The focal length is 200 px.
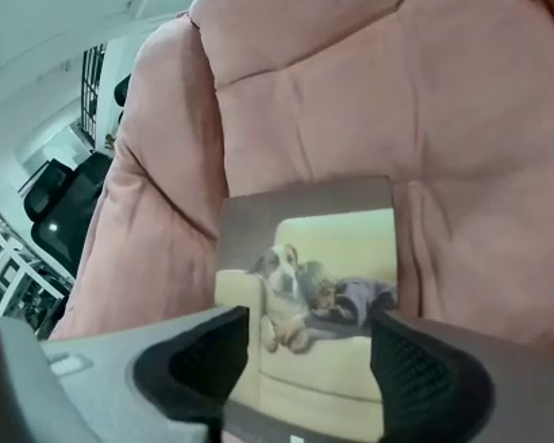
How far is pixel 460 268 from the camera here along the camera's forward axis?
102 mm

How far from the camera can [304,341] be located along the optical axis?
0.142m

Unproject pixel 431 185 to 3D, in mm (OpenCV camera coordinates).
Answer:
(109, -25, 119)

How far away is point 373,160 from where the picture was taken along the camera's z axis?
145 mm

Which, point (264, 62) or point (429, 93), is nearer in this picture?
point (429, 93)

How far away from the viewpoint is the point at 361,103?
14.1cm

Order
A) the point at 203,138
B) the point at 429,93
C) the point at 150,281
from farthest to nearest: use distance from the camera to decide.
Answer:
the point at 203,138
the point at 150,281
the point at 429,93

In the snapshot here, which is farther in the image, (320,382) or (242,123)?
(242,123)

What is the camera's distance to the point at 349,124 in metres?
0.152

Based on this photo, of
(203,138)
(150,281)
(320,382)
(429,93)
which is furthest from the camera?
(203,138)

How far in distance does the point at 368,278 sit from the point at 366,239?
27 mm

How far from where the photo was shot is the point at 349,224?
14.1 centimetres

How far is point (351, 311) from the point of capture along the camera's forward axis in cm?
12.8

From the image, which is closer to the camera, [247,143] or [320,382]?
[320,382]

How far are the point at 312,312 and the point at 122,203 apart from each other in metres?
0.272

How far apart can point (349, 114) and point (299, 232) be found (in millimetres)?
108

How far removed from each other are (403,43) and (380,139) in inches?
3.20

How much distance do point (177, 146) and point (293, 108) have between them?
16.3 centimetres

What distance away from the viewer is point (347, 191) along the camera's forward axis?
150 mm

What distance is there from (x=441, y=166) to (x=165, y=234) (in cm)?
29.6

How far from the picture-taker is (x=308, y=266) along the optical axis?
0.151m

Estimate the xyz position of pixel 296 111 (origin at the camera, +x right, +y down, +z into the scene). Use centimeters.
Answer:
(1.7, -10.8, 18.4)

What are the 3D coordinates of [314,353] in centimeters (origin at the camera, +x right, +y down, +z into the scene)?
(2.5, 9.8, 13.6)
